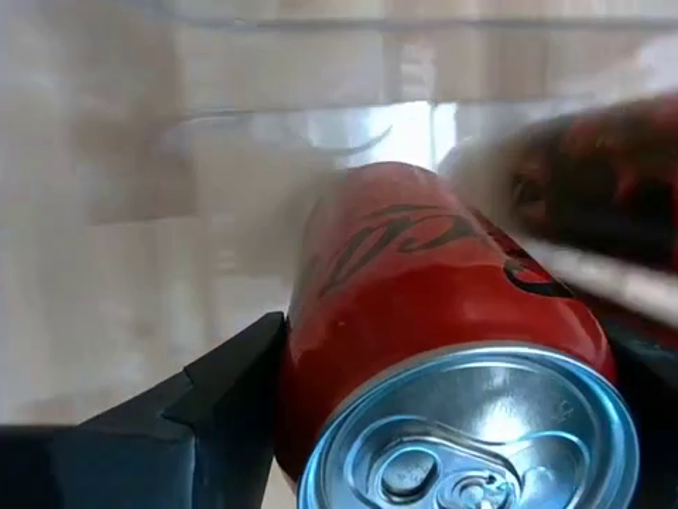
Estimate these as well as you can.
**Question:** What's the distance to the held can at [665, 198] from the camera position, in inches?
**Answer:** 5.1

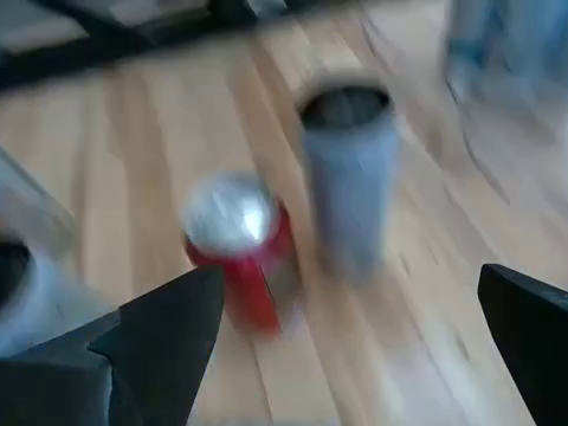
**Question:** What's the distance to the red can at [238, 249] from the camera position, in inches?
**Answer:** 8.4

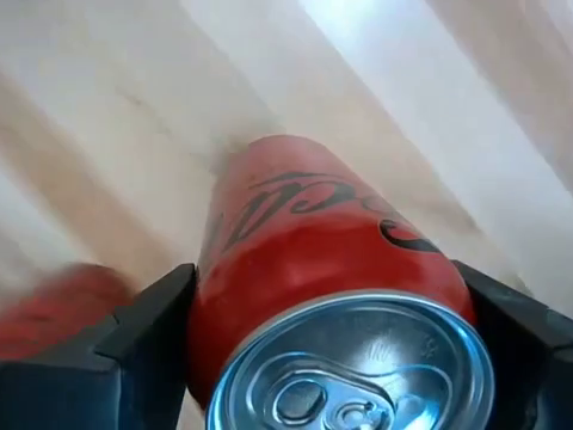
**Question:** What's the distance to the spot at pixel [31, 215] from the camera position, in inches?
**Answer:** 8.1

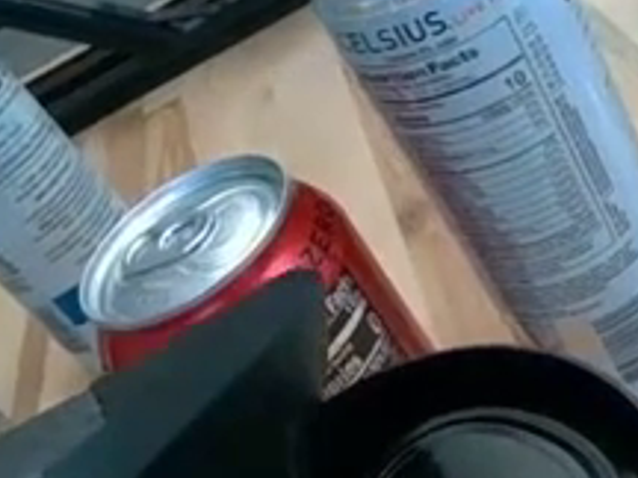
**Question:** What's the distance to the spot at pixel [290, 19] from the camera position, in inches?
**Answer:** 26.3

